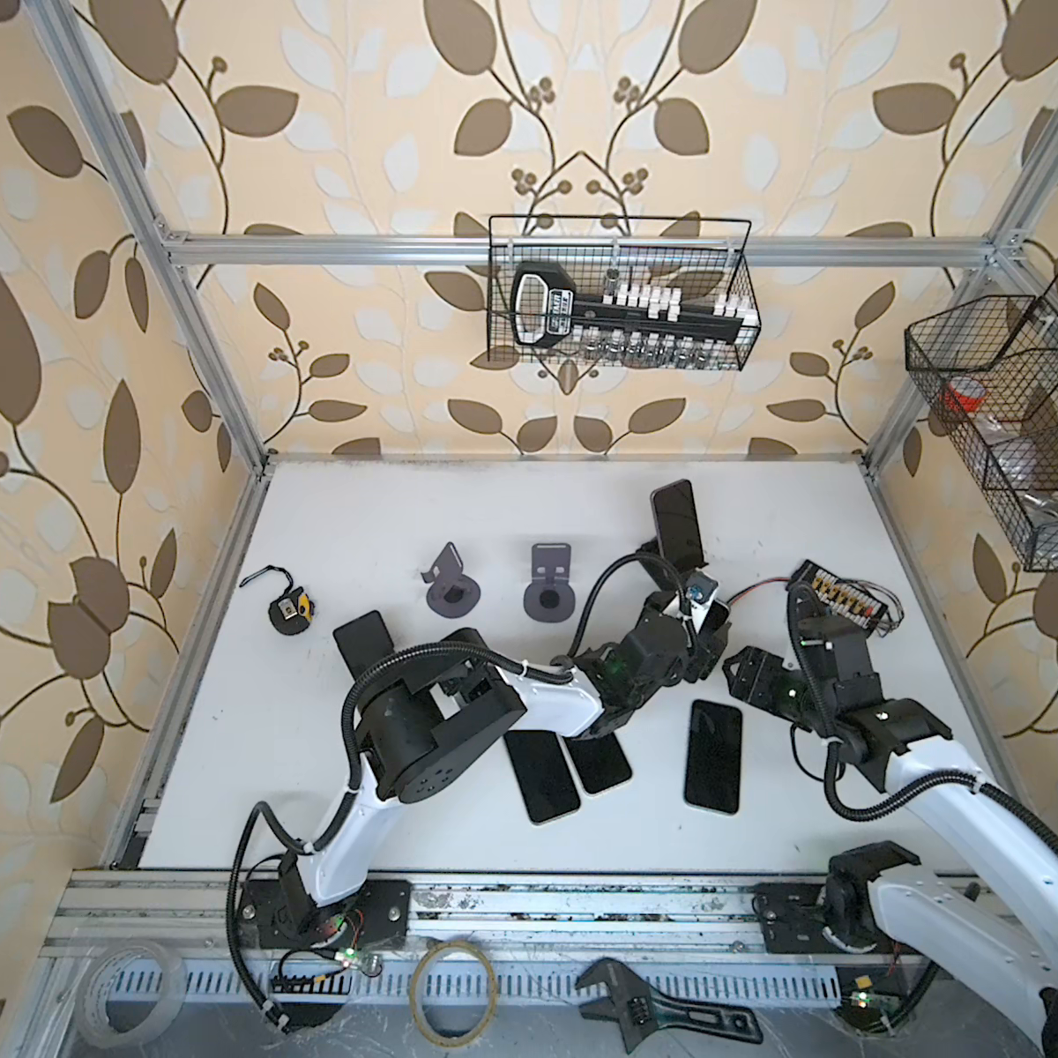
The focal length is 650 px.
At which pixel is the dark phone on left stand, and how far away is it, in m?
(537, 756), 0.867 m
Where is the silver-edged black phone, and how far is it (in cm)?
(601, 763), 85.5 cm
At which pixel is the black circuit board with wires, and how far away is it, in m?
(869, 601), 1.012 m
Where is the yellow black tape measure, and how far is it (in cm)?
(298, 608), 98.8 cm
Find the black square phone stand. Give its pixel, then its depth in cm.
(364, 640), 88.1 cm
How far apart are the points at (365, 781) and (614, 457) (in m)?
0.848
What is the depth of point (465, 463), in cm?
123.4
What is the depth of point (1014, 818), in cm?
49.2
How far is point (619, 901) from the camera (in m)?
0.769
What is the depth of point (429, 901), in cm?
76.7
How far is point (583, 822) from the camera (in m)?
0.829
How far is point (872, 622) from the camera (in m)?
0.986
